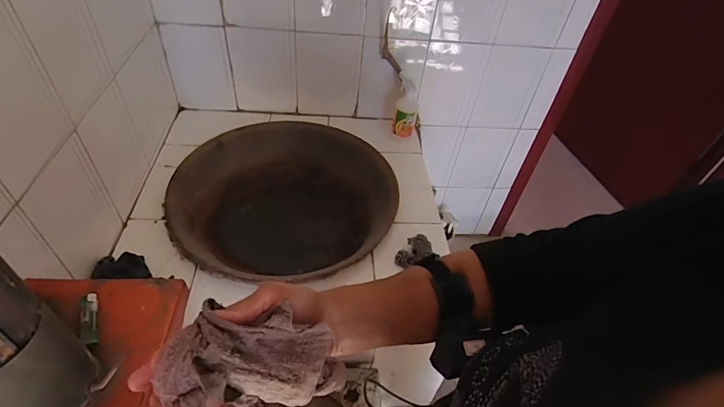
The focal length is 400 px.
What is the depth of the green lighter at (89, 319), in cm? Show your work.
Opposite edges: (89, 293), (89, 345)
Physical size ≈ 7.5 cm
Apparent size = 345 − 293 = 52 px
Depth = focal length × physical size / apparent size = 400 × 7.5 / 52 = 57.7 cm
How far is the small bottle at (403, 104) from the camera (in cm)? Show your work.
Opposite edges: (409, 77), (401, 137)
Physical size ≈ 18.8 cm
Apparent size = √((409 − 401)² + (137 − 77)²) = 61 px
Depth = focal length × physical size / apparent size = 400 × 18.8 / 61 = 123.3 cm
